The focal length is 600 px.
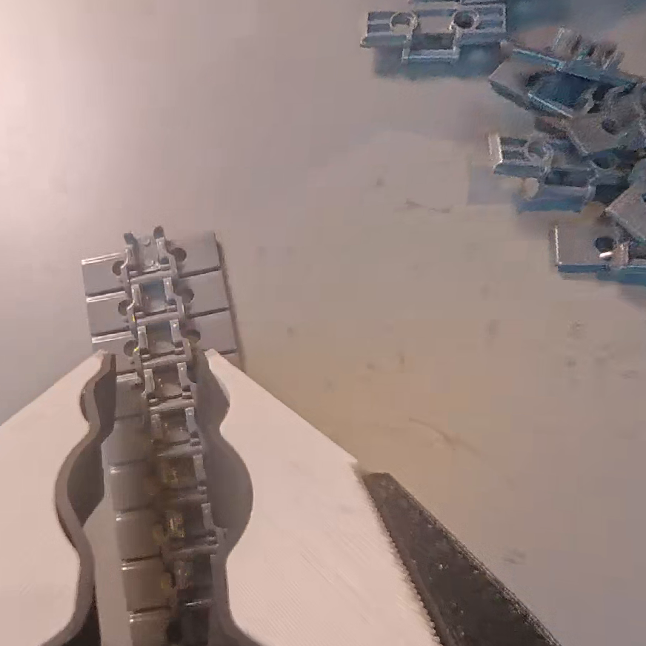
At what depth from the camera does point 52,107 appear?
0.598ft

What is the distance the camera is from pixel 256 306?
0.164m

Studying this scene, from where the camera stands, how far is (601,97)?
19.1cm

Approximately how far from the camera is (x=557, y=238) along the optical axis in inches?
6.94

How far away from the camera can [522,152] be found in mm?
175

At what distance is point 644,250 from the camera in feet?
0.577

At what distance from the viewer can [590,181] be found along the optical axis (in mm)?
178

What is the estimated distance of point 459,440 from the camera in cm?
15.5
